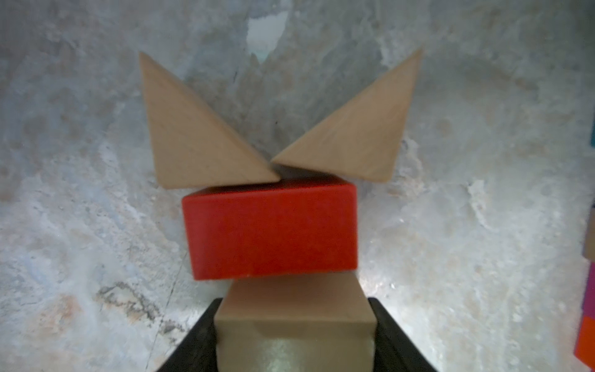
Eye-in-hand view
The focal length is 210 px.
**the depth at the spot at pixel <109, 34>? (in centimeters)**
8.8 centimeters

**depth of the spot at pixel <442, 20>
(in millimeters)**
88 millimeters

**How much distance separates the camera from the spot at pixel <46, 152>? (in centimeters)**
9.6 centimeters

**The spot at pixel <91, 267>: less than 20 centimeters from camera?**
yes

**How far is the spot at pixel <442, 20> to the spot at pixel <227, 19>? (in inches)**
3.6 inches

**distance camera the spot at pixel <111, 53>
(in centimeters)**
8.9 centimeters

